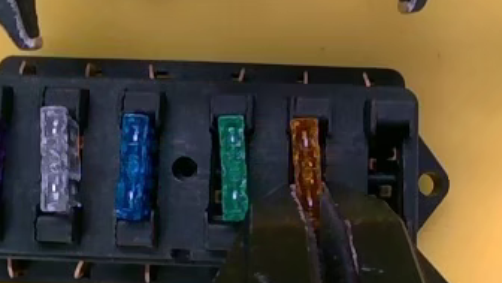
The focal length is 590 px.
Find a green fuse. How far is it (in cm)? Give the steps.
Position in the image: (235, 201)
Edges: (230, 115), (236, 220)
Apparent size = √((236 − 230)² + (220 − 115)²) = 105 px
True size ≈ 1.9 cm
Distance = focal length × true size ÷ apparent size = 590 × 1.9 ÷ 105 = 10.7 cm
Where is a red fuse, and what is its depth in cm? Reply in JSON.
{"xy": [305, 129], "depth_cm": 10.7}
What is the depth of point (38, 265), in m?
0.122
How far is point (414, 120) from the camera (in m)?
0.109
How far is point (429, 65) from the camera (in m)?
0.137
